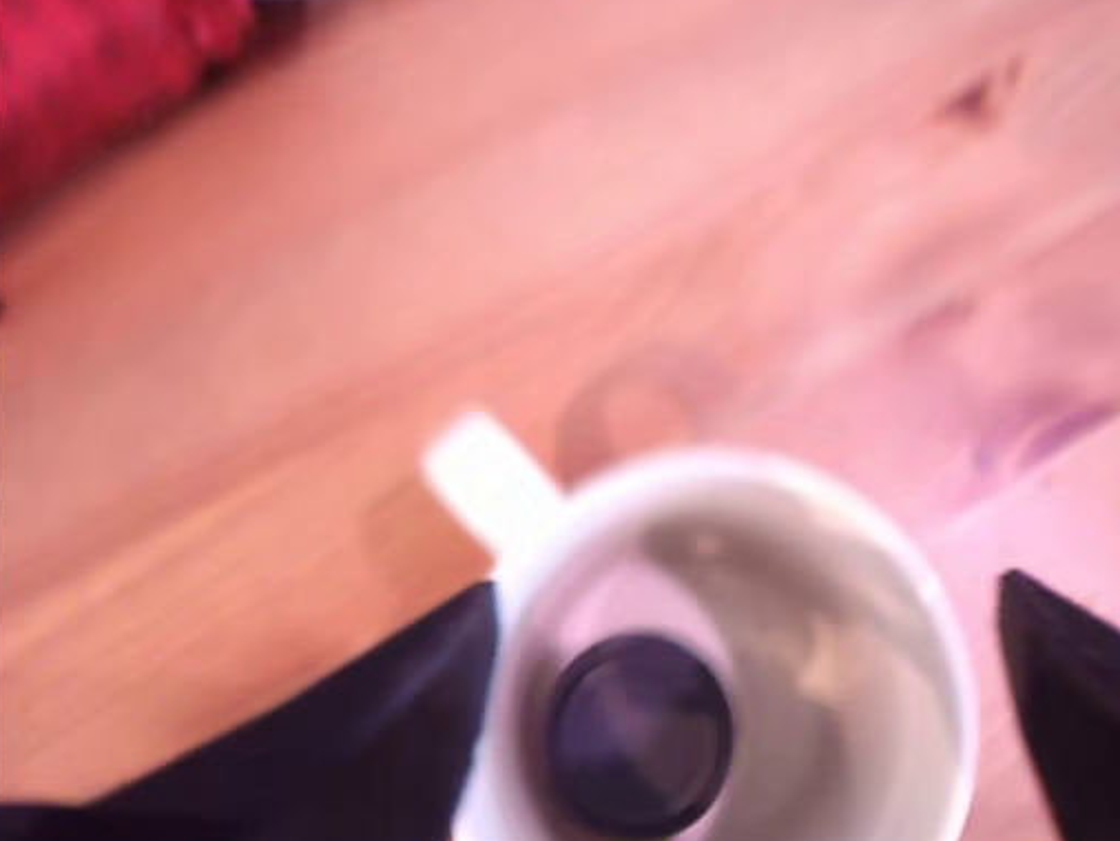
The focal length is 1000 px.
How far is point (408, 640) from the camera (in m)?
0.109
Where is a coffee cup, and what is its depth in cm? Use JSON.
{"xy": [738, 558], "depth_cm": 22.2}
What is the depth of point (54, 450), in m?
0.231
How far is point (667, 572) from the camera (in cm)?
22.6
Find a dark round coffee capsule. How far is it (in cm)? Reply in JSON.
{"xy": [640, 731], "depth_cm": 21.7}
